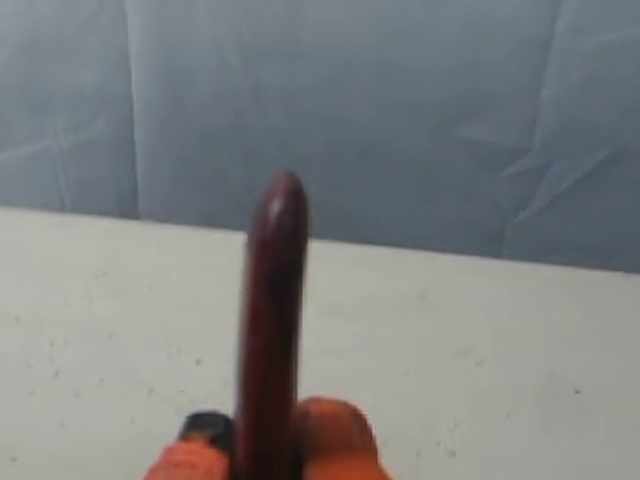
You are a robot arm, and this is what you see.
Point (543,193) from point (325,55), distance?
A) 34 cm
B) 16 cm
B) 16 cm

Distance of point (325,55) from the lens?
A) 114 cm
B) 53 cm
B) 53 cm

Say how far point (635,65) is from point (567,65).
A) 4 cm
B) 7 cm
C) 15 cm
A) 4 cm

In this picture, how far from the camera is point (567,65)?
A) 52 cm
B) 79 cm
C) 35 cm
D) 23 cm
A) 52 cm

